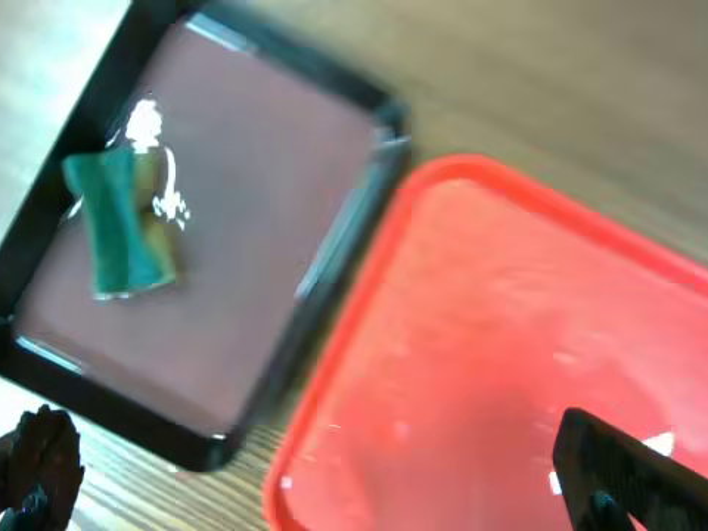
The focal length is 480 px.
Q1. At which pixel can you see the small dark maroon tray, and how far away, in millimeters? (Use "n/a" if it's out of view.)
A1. 273,192, 322 millimeters

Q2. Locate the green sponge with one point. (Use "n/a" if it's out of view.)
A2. 123,223

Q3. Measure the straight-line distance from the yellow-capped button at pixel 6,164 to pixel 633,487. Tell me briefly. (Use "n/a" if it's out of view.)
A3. n/a

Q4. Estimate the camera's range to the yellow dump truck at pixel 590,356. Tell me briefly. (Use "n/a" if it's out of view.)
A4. n/a

